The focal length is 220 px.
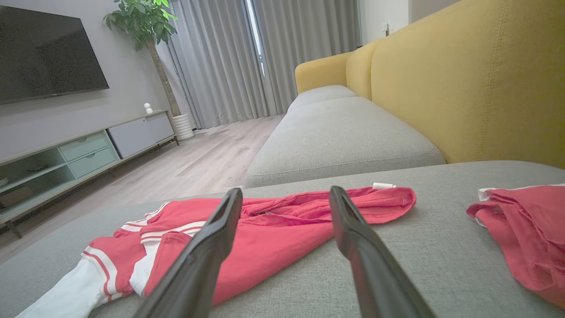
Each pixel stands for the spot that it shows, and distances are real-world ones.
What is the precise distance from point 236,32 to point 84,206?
2.959 metres

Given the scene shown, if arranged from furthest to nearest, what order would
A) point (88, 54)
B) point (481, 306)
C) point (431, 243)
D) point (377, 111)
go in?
point (88, 54), point (377, 111), point (431, 243), point (481, 306)

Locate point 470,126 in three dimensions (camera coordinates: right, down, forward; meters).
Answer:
(0.430, -0.116, 0.488)

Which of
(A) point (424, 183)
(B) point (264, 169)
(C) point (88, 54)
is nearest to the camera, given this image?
(A) point (424, 183)

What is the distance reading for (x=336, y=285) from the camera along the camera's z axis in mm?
209

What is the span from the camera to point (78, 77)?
6.565 ft

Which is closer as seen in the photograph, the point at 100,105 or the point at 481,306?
the point at 481,306

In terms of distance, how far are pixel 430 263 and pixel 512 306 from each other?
0.213 feet

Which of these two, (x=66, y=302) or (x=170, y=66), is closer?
(x=66, y=302)

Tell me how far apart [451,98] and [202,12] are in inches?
149.15

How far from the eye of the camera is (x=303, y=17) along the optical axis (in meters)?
2.991

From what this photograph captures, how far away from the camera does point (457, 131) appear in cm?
52.3

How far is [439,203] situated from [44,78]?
278.7 centimetres

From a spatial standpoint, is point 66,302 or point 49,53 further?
point 49,53

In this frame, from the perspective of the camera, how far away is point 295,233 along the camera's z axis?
253 mm

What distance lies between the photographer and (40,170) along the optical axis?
163.7cm

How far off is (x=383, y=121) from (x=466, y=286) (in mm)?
701

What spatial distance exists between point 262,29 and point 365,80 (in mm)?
2384

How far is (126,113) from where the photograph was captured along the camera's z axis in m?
2.581

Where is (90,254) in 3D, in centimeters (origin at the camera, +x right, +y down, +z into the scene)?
(-29.1, 11.6, 31.9)

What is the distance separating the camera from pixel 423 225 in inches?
10.16

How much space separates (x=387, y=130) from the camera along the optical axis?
688 mm

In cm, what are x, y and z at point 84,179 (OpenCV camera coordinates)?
(-166.8, 1.5, 177.6)
